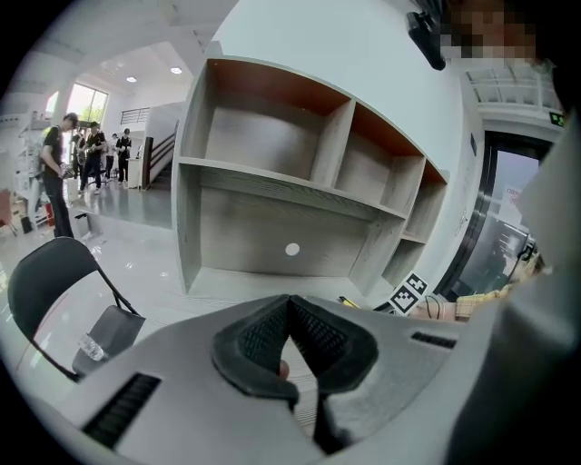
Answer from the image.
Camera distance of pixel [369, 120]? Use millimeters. 264 mm
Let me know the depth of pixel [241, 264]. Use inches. 17.9 in
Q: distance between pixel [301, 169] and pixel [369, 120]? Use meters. 0.226 m
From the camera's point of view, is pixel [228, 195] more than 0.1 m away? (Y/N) Y
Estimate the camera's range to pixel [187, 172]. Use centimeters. 23.3 cm
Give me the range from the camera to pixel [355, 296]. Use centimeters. 47.2 cm
